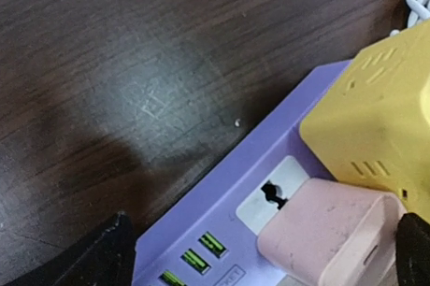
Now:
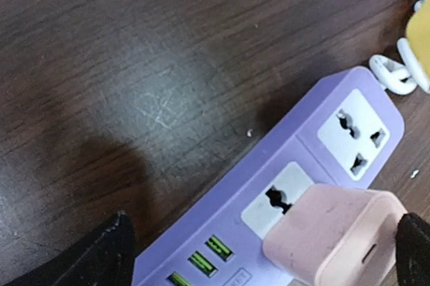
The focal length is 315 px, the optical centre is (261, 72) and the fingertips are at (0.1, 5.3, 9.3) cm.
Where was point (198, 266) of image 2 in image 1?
[191, 264]
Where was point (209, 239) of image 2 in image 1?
[203, 236]
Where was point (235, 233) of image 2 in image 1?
[228, 229]
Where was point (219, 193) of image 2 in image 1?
[211, 187]
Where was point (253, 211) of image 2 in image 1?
[248, 207]
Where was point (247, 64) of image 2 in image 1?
[235, 54]
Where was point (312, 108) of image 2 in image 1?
[309, 100]
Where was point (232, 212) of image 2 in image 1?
[226, 209]
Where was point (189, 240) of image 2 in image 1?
[182, 238]
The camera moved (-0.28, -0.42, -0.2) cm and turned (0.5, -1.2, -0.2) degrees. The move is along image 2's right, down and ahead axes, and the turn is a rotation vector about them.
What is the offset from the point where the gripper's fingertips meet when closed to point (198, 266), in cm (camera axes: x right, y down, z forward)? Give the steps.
In image 1: (191, 264)
Lens distortion: too large to triangulate
Estimated depth ≈ 10.5 cm
Right of the camera ≈ -2.4 cm
Down from the camera ≈ 7.5 cm
From the fingertips = (right, down, depth) - fingertips = (-2.4, 7.5, 10.5) - (0.1, 5.3, 9.3) = (-2.5, 2.2, 1.2) cm
Is that point where the fingertips would close? no
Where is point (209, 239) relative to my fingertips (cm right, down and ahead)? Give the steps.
In image 1: (203, 236)
Lens distortion: too large to triangulate
Estimated depth ≈ 11.0 cm
Right of the camera ≈ -2.0 cm
Down from the camera ≈ 6.5 cm
From the fingertips = (right, down, depth) - fingertips = (-2.0, 6.5, 11.0) - (0.1, 5.3, 9.3) = (-2.1, 1.2, 1.7) cm
Is that point where the fingertips would close? maybe
